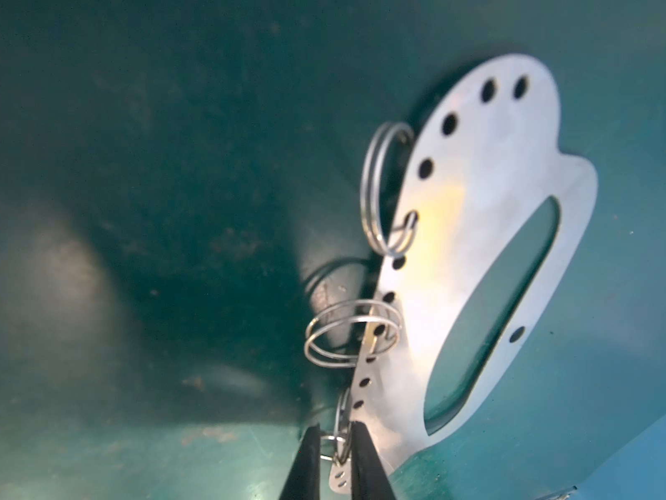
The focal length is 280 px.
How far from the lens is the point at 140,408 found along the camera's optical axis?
68mm

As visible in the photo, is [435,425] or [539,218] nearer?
[539,218]

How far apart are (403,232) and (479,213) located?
2.3 cm

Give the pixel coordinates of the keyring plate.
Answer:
(481,195)

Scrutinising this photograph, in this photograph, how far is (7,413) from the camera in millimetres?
57

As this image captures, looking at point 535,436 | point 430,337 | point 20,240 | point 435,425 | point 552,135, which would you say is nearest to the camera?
point 20,240

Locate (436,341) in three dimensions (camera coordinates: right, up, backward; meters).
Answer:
(0.036, -0.030, -0.095)

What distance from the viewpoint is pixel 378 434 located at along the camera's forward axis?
0.11 metres

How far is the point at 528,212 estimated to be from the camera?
3.20 inches

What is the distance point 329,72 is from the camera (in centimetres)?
5.0

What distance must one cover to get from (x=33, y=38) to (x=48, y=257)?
0.03 meters

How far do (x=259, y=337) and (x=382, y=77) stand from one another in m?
0.06

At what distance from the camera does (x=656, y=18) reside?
0.07 meters

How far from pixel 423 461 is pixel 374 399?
0.09m

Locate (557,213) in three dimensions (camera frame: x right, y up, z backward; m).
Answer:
(0.069, 0.010, -0.087)

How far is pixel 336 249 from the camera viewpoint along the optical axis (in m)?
0.07

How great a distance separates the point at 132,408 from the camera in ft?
0.22

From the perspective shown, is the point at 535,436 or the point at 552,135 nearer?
the point at 552,135
